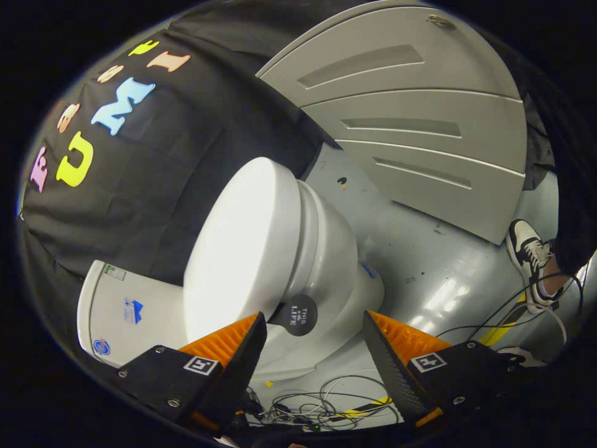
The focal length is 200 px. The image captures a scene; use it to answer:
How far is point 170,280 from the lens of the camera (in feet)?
3.14

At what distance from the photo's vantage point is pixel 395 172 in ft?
1.17

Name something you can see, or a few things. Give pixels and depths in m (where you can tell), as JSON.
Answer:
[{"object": "glossy grey floor", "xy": [430, 267], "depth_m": 0.419}, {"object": "bowl", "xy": [336, 261]}, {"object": "tank", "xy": [119, 311]}, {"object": "grey ribbed panel", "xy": [411, 124], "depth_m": 0.194}, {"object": "round dark sticker", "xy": [296, 314]}]

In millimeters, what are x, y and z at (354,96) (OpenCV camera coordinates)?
(66, -190, 207)

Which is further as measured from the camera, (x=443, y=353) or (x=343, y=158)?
(x=343, y=158)

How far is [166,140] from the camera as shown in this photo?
74.7cm

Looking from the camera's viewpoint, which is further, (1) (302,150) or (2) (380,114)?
(1) (302,150)

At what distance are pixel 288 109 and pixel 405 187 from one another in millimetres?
889

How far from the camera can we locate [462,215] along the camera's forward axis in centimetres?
30.5

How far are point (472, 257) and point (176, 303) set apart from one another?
0.73m

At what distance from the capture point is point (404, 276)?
1.490 feet

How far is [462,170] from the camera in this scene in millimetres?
198

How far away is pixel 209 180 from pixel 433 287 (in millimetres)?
1009

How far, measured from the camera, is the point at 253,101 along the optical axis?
0.86m

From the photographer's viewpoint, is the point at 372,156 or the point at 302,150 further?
the point at 302,150

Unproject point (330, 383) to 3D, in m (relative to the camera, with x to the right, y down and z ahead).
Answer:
(0.079, 0.539, 0.414)

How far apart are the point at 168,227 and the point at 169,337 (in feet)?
2.45

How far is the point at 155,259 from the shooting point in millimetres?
888
